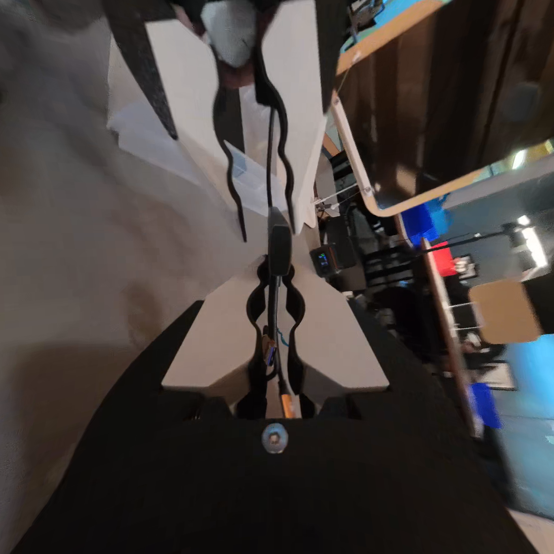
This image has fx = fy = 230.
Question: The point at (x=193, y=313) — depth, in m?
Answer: 0.089 metres

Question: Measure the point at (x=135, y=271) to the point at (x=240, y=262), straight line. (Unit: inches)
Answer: 6.5 inches

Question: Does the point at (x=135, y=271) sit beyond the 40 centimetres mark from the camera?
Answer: No

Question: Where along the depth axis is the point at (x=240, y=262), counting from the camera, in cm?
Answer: 38.9 centimetres

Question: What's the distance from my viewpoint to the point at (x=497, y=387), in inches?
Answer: 77.1 inches

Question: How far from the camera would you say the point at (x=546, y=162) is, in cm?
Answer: 290.2 centimetres

